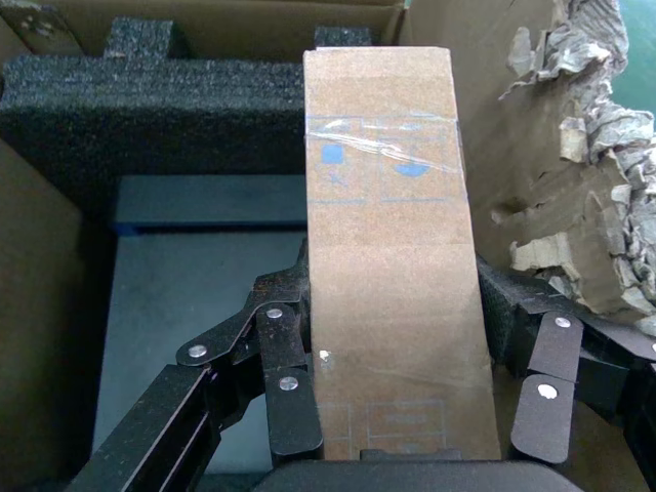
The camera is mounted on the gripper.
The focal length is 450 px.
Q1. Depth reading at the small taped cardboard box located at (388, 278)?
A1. ~130mm

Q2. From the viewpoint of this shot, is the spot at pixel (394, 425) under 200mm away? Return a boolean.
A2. true

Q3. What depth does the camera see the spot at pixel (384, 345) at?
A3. ~125mm

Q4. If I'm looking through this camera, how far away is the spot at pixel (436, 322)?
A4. ~126mm

